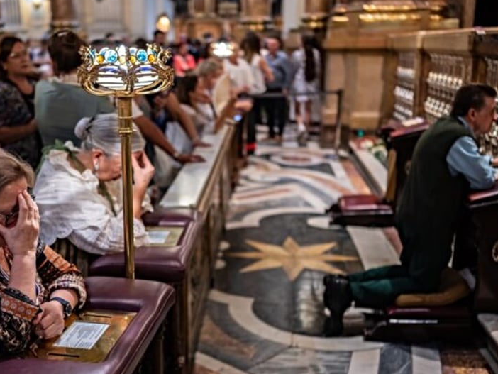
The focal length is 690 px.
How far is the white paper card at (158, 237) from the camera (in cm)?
315.9
